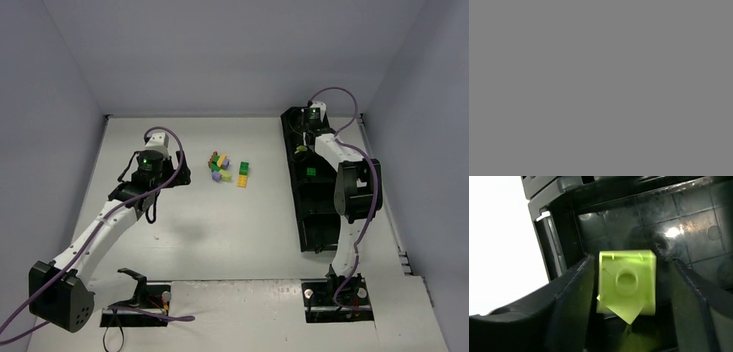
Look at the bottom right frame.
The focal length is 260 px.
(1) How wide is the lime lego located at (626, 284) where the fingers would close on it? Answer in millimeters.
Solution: About 42 mm, judging by the image.
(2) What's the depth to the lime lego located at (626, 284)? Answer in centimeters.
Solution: Estimated at 18.9 cm.
